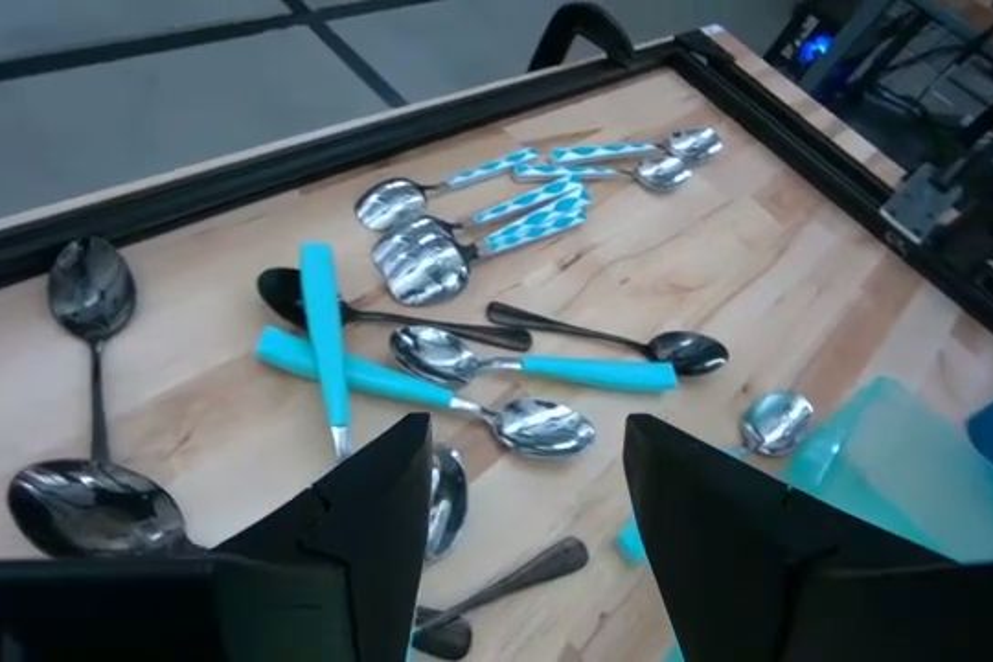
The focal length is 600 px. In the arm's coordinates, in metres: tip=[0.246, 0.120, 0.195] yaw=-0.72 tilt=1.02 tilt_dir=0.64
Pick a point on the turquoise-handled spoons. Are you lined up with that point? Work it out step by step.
Turquoise-handled spoons: pixel (477, 365)
Where the gripper would land, going straight down: (354, 638)
Offset right in the picture ≈ 0.054 m
Offset up in the picture ≈ 0.152 m
Picture right, in the arm's axes = (cos(yaw), sin(yaw)) = (cos(-0.72), sin(-0.72)) = (0.752, -0.659)
Picture up, in the arm's axes = (-sin(yaw), cos(yaw)) = (0.659, 0.752)
Move = offset right · picture right + offset up · picture up = 0.054 · (0.752, -0.659) + 0.152 · (0.659, 0.752) = (0.141, 0.079) m
New position = tip + move = (0.246, 0.120) + (0.141, 0.079) = (0.387, 0.199) m
Distance to move = √(0.141² + 0.079²) = 0.162 m
Lined up (within 0.02 m)? 0.162 ≥ 0.02, so no
